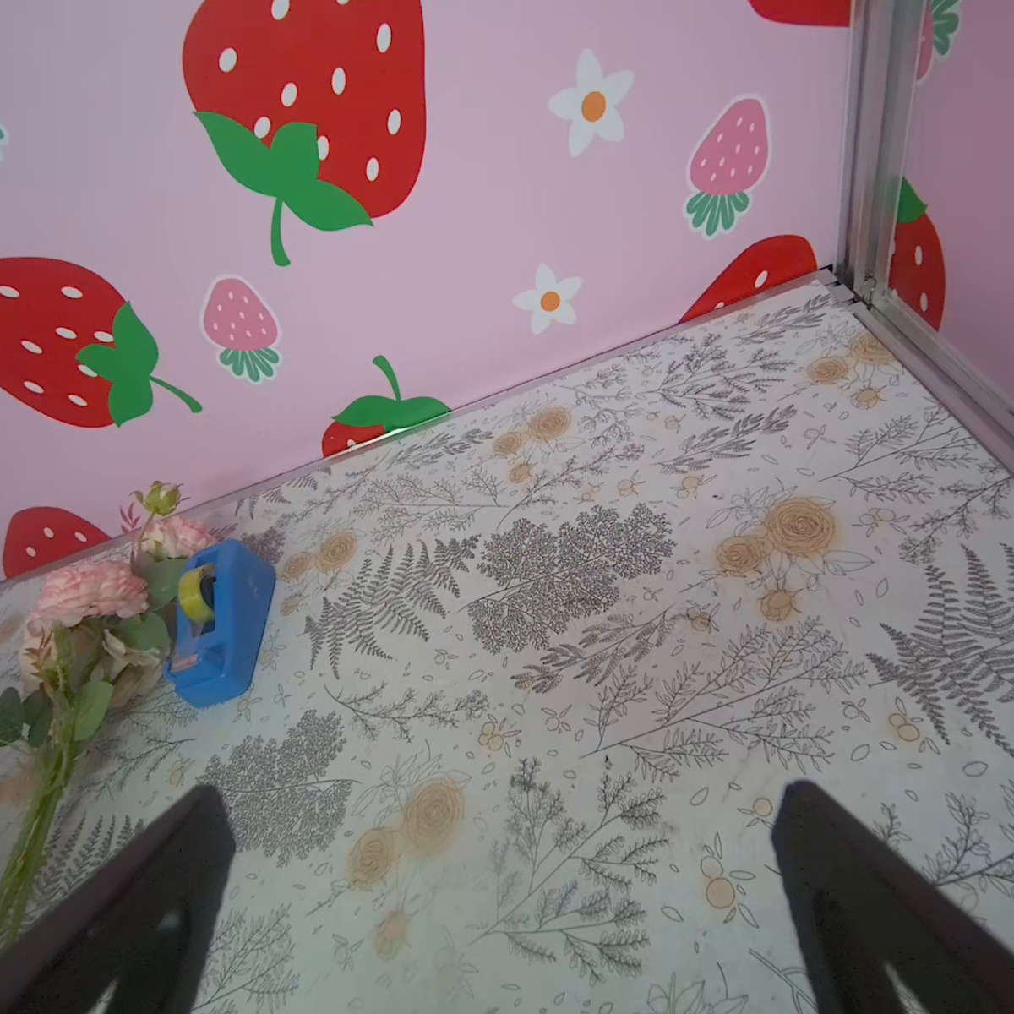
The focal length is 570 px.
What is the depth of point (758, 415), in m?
0.43
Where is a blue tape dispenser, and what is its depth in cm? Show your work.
Position in the image: (223, 593)
Edge pixels: (179, 615), (263, 633)
Size in the image = √((263 - 179)² + (633 - 615)²) = 86 px
True size ≈ 6.6 cm
Distance from the camera = focal length × true size / size in the image = 570 × 6.6 / 86 = 43.7 cm
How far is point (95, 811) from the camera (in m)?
0.42
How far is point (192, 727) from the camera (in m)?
0.44
